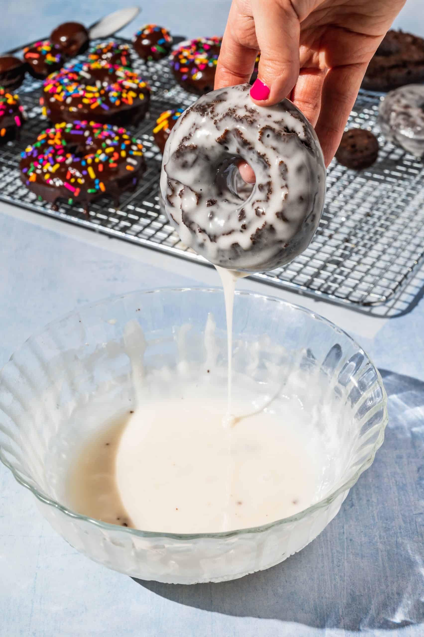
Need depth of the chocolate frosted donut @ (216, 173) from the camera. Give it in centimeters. Looks like 50.0 centimeters.
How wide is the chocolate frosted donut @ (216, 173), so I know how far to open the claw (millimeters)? Approximately 84 millimeters.
